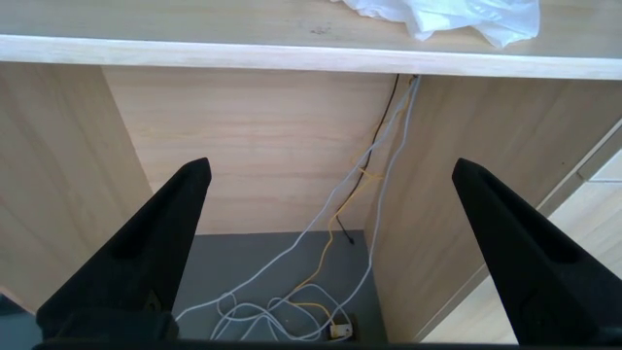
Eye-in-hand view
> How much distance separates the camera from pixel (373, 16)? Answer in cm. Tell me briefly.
The distance between the lens and pixel (373, 16) is 29.5 centimetres.
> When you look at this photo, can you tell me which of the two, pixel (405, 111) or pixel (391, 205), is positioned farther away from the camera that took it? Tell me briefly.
When pixel (405, 111) and pixel (391, 205) are compared by camera distance, the farther is pixel (391, 205).
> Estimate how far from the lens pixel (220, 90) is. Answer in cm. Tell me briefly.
Seen from the camera, pixel (220, 90) lies at a depth of 79.2 centimetres.
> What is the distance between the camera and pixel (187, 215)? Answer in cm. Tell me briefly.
The camera is separated from pixel (187, 215) by 10.9 centimetres.
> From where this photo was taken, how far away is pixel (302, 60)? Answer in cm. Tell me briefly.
From where the picture was taken, pixel (302, 60) is about 25.6 centimetres away.
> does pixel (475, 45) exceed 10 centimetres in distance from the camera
Yep
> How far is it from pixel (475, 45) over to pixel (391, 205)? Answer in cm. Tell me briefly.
Going straight from pixel (475, 45) to pixel (391, 205) covers 75.0 centimetres.
